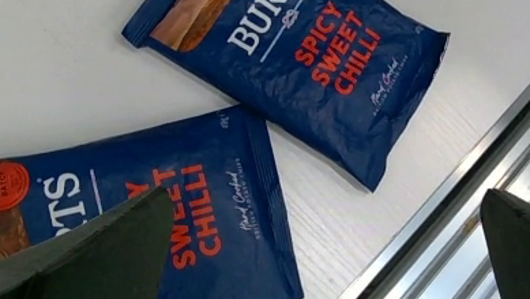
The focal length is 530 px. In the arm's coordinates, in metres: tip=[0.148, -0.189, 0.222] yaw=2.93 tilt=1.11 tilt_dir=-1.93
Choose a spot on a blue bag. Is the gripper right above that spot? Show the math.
Blue bag: pixel (248, 11)
Where the gripper would land: (243, 228)
Gap right in the image ≈ -0.003 m
Gap up in the image ≈ 0.144 m
Image right, in the arm's axes = (cos(yaw), sin(yaw)) = (cos(2.93), sin(2.93)) = (-0.978, 0.210)
Image up, in the arm's axes = (-sin(yaw), cos(yaw)) = (-0.210, -0.978)
Move = gap right * image right + gap up * image up = -0.003 * (-0.978, 0.210) + 0.144 * (-0.210, -0.978) = (-0.027, -0.141) m
Goal = tip + move = (0.148, -0.189) + (-0.027, -0.141) = (0.121, -0.330) m
Length of the move = sqrt((-0.027)^2 + (-0.141)^2) = 0.144 m
Lined up (within 0.02 m)? 0.144 >= 0.02, so no
